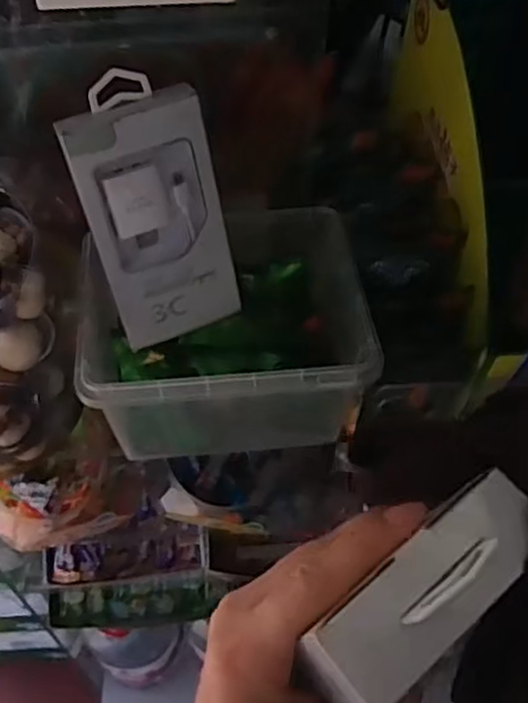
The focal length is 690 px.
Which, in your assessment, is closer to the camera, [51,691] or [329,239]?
[329,239]

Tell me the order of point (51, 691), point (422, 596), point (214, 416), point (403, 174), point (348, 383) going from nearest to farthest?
1. point (422, 596)
2. point (348, 383)
3. point (214, 416)
4. point (403, 174)
5. point (51, 691)

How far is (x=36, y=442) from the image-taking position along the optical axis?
1.672 feet

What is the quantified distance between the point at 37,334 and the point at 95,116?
0.148 meters

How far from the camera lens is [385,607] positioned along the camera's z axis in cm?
23.1

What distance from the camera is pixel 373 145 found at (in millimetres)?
587

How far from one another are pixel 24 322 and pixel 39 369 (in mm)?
51

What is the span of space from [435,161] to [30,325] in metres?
0.334

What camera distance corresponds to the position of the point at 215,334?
52.1cm

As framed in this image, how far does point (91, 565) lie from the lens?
812mm

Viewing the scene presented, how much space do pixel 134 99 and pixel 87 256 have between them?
0.124 metres

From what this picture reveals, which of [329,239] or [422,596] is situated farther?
[329,239]

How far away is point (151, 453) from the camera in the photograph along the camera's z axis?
0.529 meters

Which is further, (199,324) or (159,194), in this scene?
(199,324)

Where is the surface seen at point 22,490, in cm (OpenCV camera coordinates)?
(-20.5, 11.8, 58.2)

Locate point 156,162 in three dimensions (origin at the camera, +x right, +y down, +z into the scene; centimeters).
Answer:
(-7.1, -12.5, 44.6)

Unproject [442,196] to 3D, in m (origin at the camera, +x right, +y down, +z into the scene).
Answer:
(0.138, -0.122, 0.547)

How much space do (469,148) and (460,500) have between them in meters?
0.307

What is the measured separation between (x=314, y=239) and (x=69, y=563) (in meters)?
0.496

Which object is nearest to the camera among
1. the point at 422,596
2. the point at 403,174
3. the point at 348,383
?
the point at 422,596

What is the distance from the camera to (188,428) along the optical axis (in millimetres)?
519

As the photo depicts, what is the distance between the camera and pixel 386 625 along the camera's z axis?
8.99 inches

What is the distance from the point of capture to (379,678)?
222 millimetres
